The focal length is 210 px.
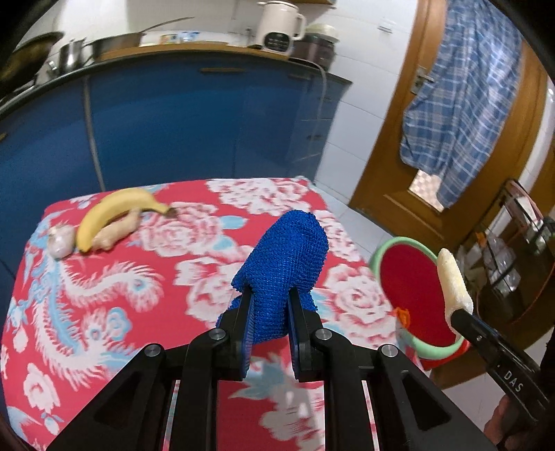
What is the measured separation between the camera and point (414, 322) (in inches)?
16.17

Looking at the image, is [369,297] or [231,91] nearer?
[369,297]

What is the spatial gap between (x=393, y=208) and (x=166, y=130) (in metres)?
1.273

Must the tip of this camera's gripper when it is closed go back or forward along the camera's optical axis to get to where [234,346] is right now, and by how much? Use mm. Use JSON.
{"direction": "back", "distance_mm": 56}

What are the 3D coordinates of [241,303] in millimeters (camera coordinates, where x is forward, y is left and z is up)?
(101, 15, -32)

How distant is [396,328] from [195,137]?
0.654 meters

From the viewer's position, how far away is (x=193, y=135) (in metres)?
0.541

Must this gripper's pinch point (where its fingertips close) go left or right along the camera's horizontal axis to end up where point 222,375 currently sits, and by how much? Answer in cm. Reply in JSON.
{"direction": "left", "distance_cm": 1.9}

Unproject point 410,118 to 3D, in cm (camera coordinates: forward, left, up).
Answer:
(81.2, -71.9, 61.9)

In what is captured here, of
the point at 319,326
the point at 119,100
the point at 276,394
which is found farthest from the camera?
the point at 119,100

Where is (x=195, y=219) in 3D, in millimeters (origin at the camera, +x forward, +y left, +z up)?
(295, 111, 25)

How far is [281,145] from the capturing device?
0.909 metres

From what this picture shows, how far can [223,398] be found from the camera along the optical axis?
0.147 meters

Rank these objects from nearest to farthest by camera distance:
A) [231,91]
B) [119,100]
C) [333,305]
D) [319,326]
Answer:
[319,326] < [333,305] < [119,100] < [231,91]

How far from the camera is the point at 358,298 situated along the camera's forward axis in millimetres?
249

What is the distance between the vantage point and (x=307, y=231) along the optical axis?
12.3cm

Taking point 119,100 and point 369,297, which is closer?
point 369,297

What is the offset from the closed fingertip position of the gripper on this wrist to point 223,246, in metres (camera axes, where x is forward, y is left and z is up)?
(0.140, 0.062, 0.023)

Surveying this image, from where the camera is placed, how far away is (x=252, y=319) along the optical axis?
0.102 metres

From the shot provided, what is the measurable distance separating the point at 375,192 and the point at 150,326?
4.420 ft

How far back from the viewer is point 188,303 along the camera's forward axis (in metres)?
0.207

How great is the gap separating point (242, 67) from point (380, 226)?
1.236 m

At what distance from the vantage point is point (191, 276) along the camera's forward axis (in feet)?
0.758

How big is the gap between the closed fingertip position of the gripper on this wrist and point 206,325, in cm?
10.6

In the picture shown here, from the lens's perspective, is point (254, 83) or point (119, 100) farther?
point (254, 83)

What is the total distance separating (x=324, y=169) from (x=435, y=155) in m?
0.753

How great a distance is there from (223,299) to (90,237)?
0.203 meters
